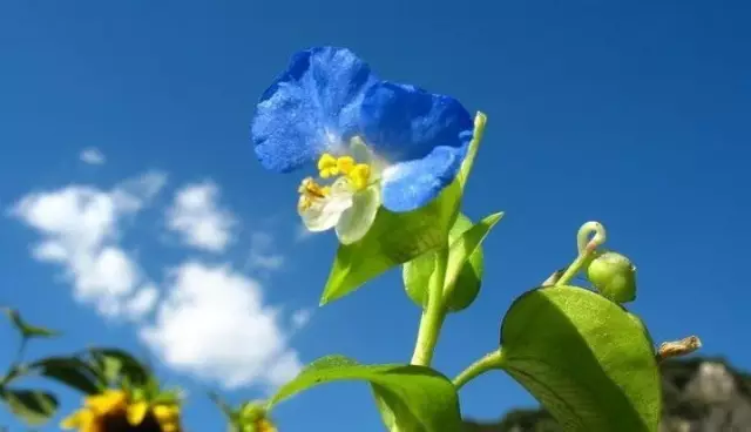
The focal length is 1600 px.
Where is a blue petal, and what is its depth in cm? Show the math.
Pixel: (414, 141)
Endpoints: (404, 85), (426, 203)
Size in the image = sqrt((426 - 404)**2 + (203 - 85)**2) = 120 px
Real size ~ 1.2 cm
Depth = focal length * real size / size in the image = 1600 * 1.2 / 120 = 16.0 cm
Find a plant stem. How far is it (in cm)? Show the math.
Pixel: (432, 312)
Endpoints: (421, 365), (446, 244)
Size in the image = sqrt((446 - 421)**2 + (365 - 244)**2) = 124 px
Real size ~ 1.4 cm
Depth = focal length * real size / size in the image = 1600 * 1.4 / 124 = 18.1 cm
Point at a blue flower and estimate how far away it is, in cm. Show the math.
Pixel: (357, 139)
Endpoints: (256, 110), (458, 169)
Size in the image = sqrt((458 - 256)**2 + (169 - 110)**2) = 210 px
Real size ~ 2.2 cm
Depth = focal length * real size / size in the image = 1600 * 2.2 / 210 = 16.8 cm
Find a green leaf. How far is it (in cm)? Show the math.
Pixel: (392, 243)
Endpoints: (320, 298), (460, 197)
Size in the image = sqrt((460 - 320)**2 + (298 - 197)**2) = 173 px
Real size ~ 1.8 cm
Depth = focal length * real size / size in the image = 1600 * 1.8 / 173 = 16.6 cm
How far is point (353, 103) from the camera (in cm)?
16.8
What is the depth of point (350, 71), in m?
0.169
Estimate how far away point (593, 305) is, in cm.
17.2
